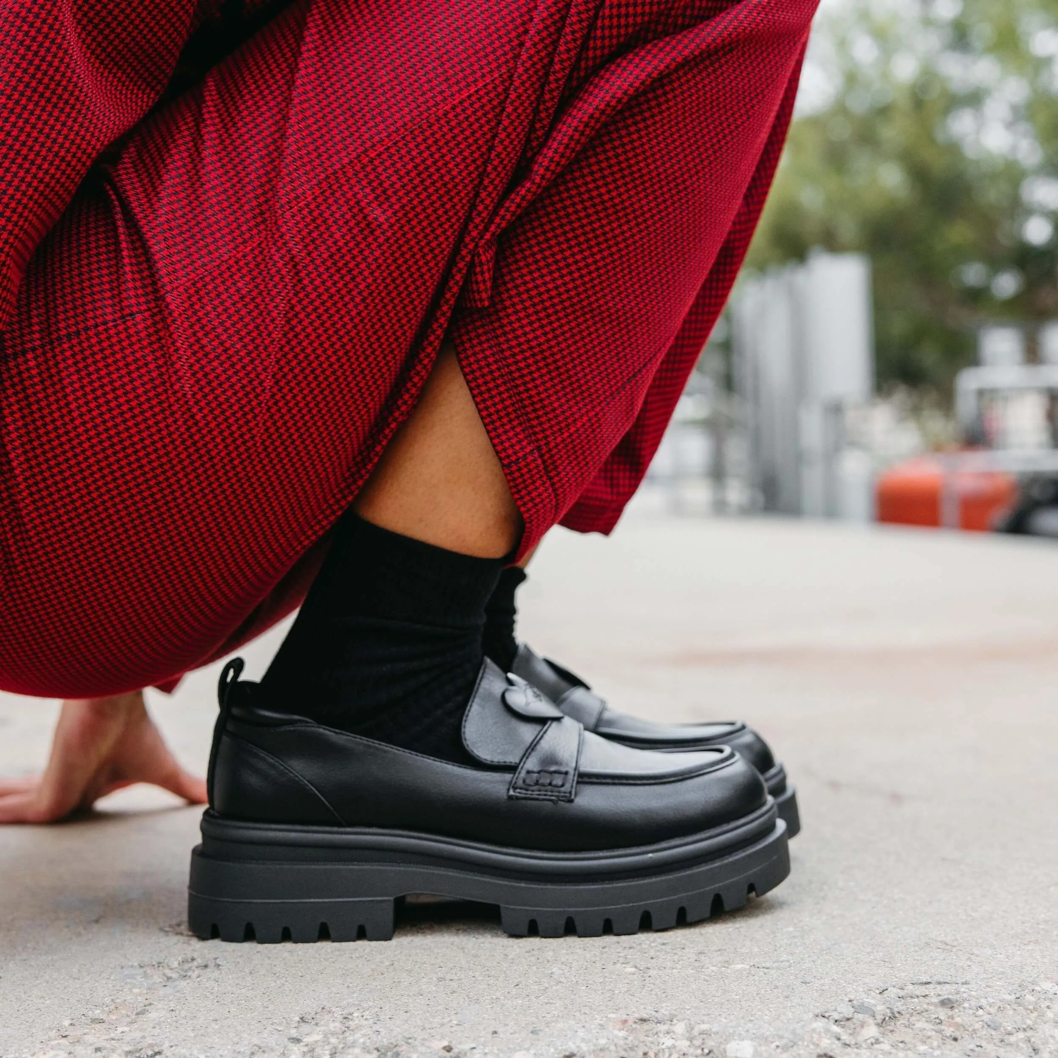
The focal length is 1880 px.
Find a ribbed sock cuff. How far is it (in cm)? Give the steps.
Location: (406, 578)
Edges: (328, 559), (491, 595)
Size in the image = sqrt((491 - 328)^2 + (595 - 559)^2) = 167 px
Real size ≈ 8.0 cm
Depth = focal length * real size / size in the image = 1880 * 8.0 / 167 = 90.1 cm
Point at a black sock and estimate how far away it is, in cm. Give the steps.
Location: (387, 640)
Edges: (341, 727), (438, 547)
Size in the image = sqrt((438 - 341)^2 + (727 - 547)^2) = 204 px
Real size ≈ 9.9 cm
Depth = focal length * real size / size in the image = 1880 * 9.9 / 204 = 91.2 cm
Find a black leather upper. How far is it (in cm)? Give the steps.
Location: (480, 800)
Edges: (214, 762), (764, 796)
Size in the image = sqrt((764 - 214)^2 + (796 - 762)^2) = 551 px
Real size ≈ 26.5 cm
Depth = focal length * real size / size in the image = 1880 * 26.5 / 551 = 90.4 cm
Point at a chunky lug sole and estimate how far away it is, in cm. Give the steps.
Location: (513, 881)
Edges: (191, 885), (788, 873)
Size in the image = sqrt((788 - 191)^2 + (885 - 873)^2) = 597 px
Real size ≈ 28.4 cm
Depth = focal length * real size / size in the image = 1880 * 28.4 / 597 = 89.4 cm
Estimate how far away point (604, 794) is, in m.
0.912
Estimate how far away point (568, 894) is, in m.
0.892
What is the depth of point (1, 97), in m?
0.816
